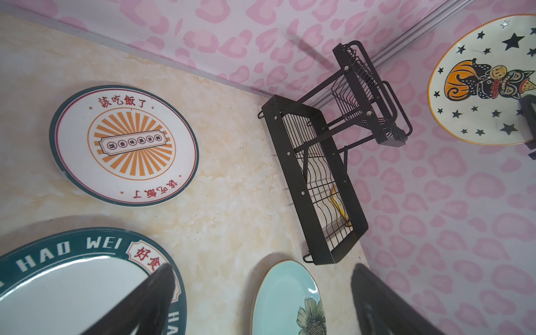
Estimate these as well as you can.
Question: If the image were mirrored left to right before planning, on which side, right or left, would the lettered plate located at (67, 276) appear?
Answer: right

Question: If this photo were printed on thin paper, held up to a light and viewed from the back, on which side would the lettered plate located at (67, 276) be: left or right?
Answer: right

